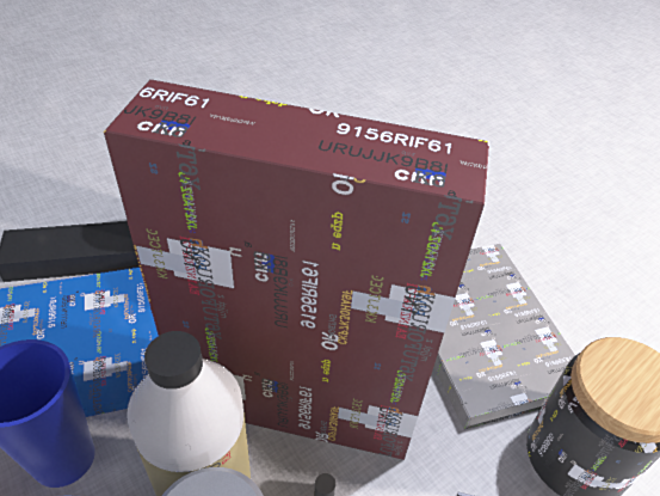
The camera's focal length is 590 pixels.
The z-distance from the camera to the bottle at column 186, row 414 is 34.0 centimeters.
Depth-wise, of the jar at column 608, row 420 and the block at column 65, row 251, the nearer is the jar.
The spot at column 480, row 253 sits 62.9 centimeters from the camera.
The offset in depth of the spot at column 161, row 42 relative to the spot at column 344, row 129 is 63.1 centimeters.
Relative to the camera, the cup at column 19, row 395 sits at a depth of 44.0 centimeters.
